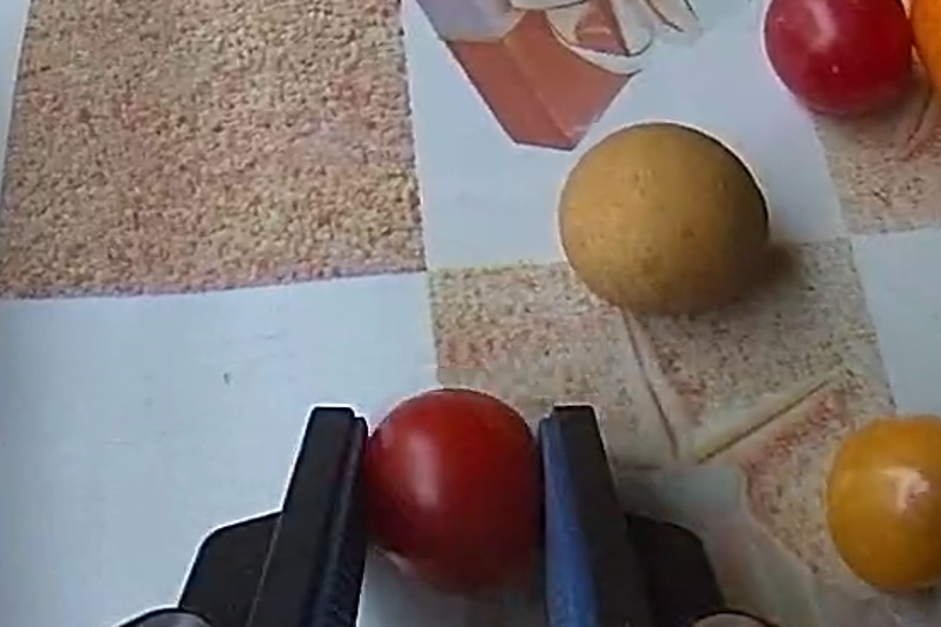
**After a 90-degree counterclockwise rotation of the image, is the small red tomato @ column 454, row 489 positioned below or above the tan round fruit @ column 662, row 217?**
below

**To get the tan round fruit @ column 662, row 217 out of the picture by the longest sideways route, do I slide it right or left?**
left

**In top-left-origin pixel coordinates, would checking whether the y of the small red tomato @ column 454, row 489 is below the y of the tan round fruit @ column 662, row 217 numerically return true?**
no

